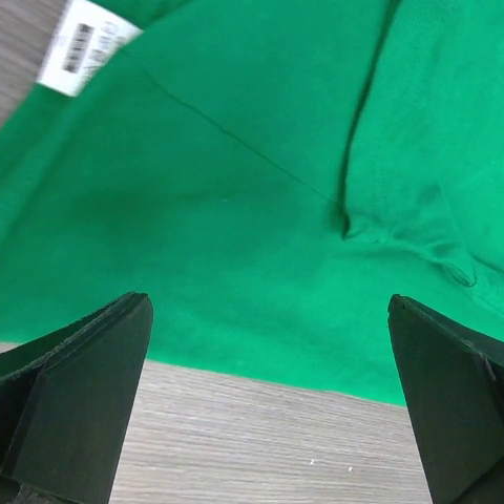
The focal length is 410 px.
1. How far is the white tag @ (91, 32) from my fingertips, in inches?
The fingertips are 4.4 inches from the white tag @ (91, 32).
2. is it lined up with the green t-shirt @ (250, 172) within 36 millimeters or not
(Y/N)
Y
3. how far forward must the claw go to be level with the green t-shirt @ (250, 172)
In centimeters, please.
Roughly 5.4 centimeters.
